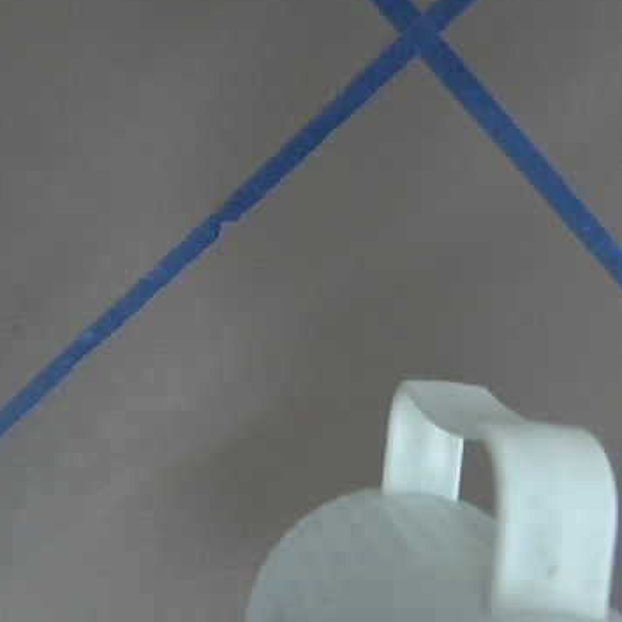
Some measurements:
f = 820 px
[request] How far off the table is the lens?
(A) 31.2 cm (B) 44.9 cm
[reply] A
